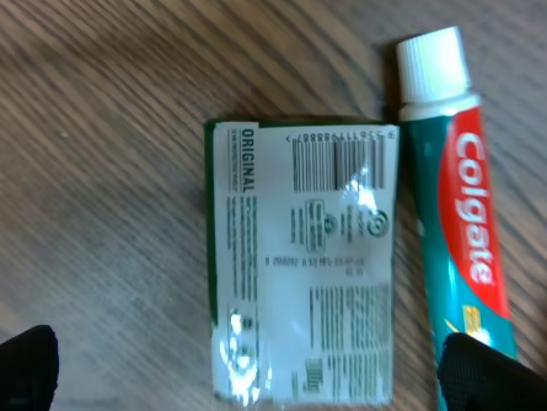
How far is pixel x=87, y=149 from me, looking through this camera (centimetres)? Answer in JSON.
Answer: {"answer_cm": 14.1}
How far does the camera sit from pixel x=119, y=245 (centimetres)? Answer in JSON.
Answer: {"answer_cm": 14.8}
Find the real distance, not the image one, between pixel x=129, y=346 and pixel x=62, y=79. [centimetres] Answer in JSON.
Answer: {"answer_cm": 10.4}
What's the camera depth reading for pixel x=481, y=374 (centimetres)? Answer in JSON.
Answer: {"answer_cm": 8.2}
Work out how much farther pixel x=129, y=346 lies from the camera than pixel x=482, y=288 does. [centimetres] Answer in JSON.
Answer: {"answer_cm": 3.0}
Depth estimate for pixel x=62, y=79, please. [centimetres] Answer in JSON.
Answer: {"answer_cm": 13.6}
How far does pixel x=87, y=149 sit from pixel x=119, y=245 (centimetres)? Answer in JSON.
Answer: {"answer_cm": 3.7}
How far is pixel x=358, y=71 located from pixel x=482, y=288 (centimetres)? Answer in JSON.
Answer: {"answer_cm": 7.9}
